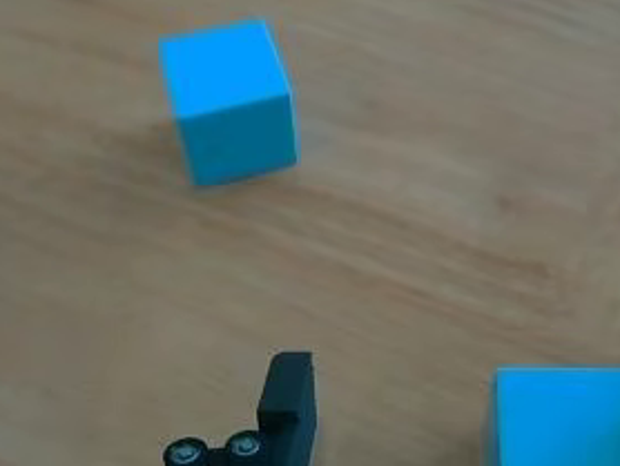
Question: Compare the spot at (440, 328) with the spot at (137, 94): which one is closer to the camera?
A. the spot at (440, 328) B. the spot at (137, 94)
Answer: A

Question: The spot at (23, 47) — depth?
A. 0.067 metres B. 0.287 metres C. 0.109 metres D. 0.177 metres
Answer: B

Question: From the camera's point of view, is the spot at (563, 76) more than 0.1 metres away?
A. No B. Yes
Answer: B

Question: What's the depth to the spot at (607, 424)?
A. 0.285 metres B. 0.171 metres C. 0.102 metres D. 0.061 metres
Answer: B

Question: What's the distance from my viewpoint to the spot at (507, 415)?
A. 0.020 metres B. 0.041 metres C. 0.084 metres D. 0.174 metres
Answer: D

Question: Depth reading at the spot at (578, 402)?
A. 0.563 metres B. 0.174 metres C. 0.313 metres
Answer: B

